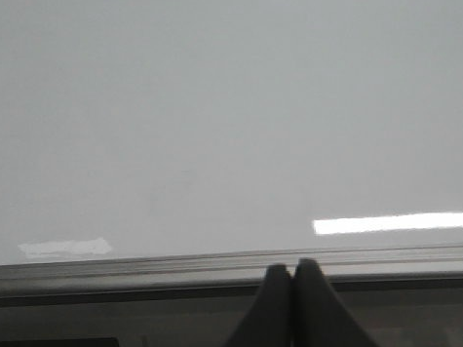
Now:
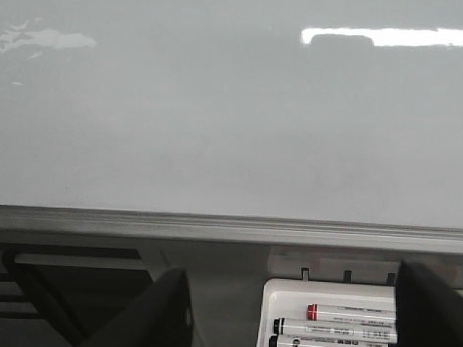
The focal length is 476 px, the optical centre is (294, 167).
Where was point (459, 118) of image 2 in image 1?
[443, 125]
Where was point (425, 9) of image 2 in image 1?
[391, 30]
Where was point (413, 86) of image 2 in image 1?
[392, 99]
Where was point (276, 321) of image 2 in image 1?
out of view
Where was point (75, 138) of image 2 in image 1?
[63, 188]
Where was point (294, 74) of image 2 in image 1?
[277, 101]
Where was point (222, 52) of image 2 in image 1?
[209, 89]
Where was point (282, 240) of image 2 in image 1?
hidden
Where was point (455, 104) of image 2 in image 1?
[436, 112]
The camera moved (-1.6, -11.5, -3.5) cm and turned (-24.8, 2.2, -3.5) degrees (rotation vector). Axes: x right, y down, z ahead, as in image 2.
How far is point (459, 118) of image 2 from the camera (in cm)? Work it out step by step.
In image 1: (443, 125)
Lens distortion: small
Corrected for the turn = (443, 125) rotated by (24.8, -2.2, 3.5) degrees = (452, -93)
Shift in y = -93 - 118 = -211 px
Pixels from centre = -93 - 167 = -260 px
Depth = (focal length * move down - pixels from centre * move ahead) / shift = (476 * (-11.5) - (-260) * (-3.5)) / (-211) = (-5474 - 910) / (-211) = -6384 / (-211) = 30.3 cm
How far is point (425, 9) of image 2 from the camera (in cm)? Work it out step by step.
In image 1: (391, 30)
Lens distortion: small
Corrected for the turn = (391, 30) rotated by (24.8, -2.2, 3.5) degrees = (413, -233)
Shift in y = -233 - 9 = -242 px
Pixels from centre = -233 - 167 = -400 px
Depth = (focal length * move down - pixels from centre * move ahead) / shift = (476 * (-11.5) - (-400) * (-3.5)) / (-242) = (-5474 - 1400) / (-242) = -6874 / (-242) = 28.4 cm
